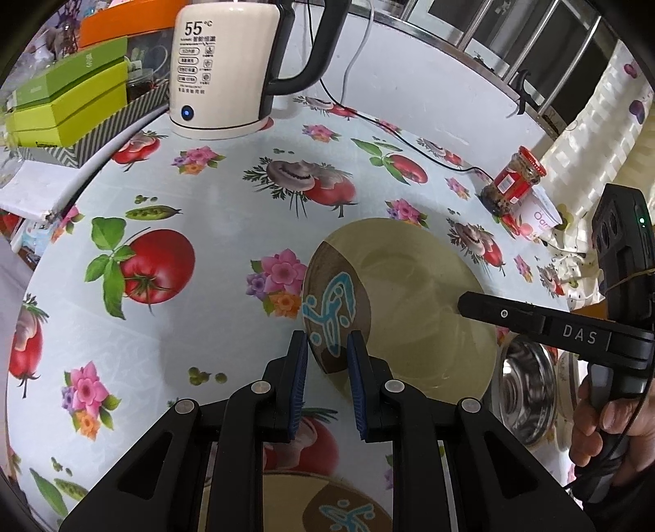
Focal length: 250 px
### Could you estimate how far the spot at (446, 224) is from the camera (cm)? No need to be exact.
Around 29 cm.

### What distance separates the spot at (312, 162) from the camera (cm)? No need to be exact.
Around 28 cm.

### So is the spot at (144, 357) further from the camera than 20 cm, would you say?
No.

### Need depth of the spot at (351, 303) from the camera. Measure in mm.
Around 146 mm.

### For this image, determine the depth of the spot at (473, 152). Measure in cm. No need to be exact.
Around 52 cm.

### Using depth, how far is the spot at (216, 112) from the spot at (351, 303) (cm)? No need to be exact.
Around 26 cm.

